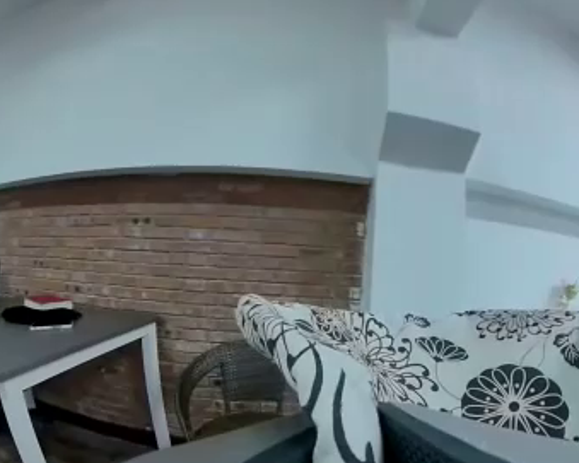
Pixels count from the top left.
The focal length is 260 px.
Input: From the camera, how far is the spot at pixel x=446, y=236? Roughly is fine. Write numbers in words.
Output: ninety-six centimetres
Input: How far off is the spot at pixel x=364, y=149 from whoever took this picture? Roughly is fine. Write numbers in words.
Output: one hundred eleven centimetres
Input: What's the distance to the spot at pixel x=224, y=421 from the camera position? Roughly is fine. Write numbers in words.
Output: ninety-four centimetres
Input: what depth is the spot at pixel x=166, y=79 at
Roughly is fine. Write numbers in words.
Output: one hundred twenty-seven centimetres
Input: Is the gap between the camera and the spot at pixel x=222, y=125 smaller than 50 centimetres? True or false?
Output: false
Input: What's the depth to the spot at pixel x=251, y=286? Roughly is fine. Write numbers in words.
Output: one hundred twenty-four centimetres
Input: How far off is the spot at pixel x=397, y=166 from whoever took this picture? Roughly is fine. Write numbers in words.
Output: one hundred three centimetres
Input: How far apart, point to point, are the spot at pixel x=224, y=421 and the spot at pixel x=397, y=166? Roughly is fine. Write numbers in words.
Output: one hundred thirty centimetres
